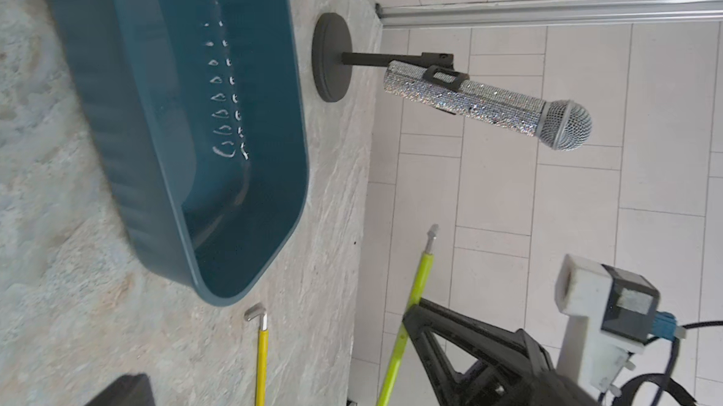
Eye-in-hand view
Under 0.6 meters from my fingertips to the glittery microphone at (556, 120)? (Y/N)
Y
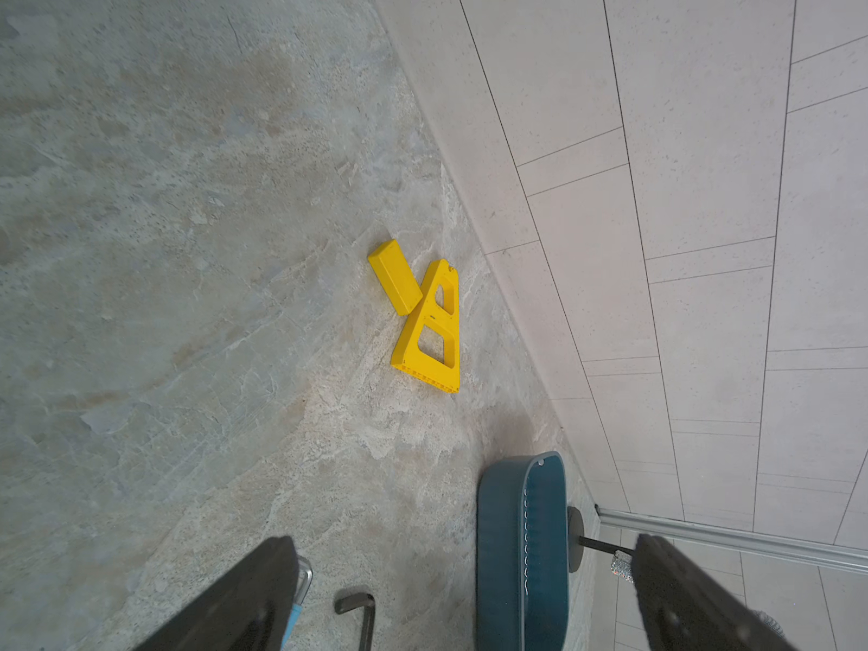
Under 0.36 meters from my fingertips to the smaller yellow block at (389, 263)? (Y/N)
Y
